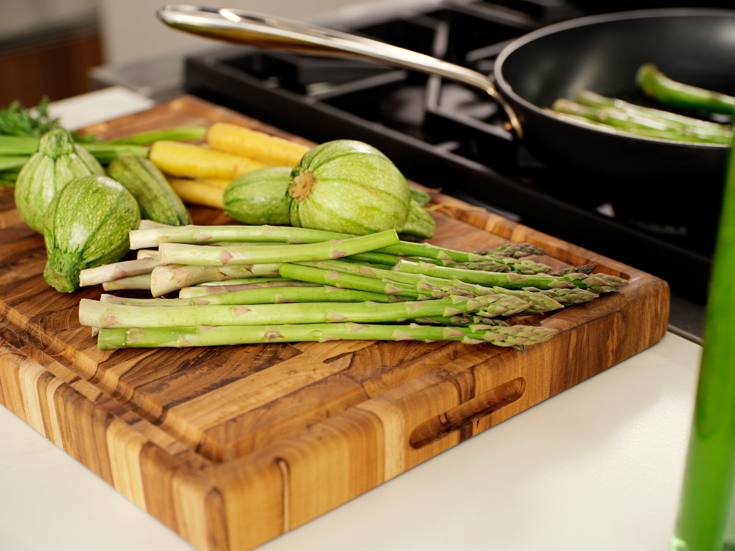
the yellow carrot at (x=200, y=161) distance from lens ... 25.2 inches
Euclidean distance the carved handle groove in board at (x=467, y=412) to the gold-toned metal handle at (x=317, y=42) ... 10.3 inches
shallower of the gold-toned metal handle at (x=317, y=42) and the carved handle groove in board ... the carved handle groove in board
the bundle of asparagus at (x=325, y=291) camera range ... 20.7 inches
